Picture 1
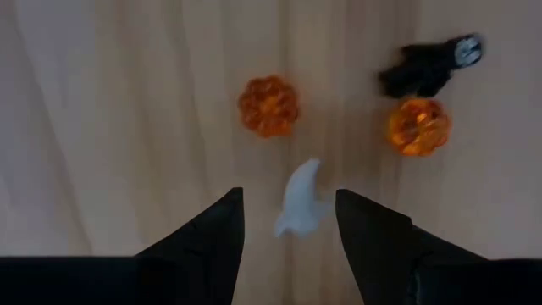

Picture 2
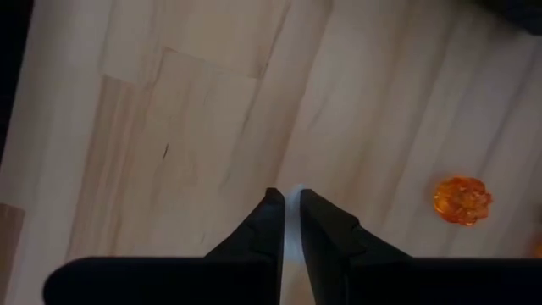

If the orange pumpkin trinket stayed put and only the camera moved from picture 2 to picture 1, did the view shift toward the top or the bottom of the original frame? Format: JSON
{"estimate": "the bottom"}
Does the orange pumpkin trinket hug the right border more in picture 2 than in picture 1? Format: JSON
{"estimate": "yes"}
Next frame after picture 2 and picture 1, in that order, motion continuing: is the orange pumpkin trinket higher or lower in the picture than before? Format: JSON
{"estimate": "higher"}
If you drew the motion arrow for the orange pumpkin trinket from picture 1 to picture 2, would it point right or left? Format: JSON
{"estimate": "right"}
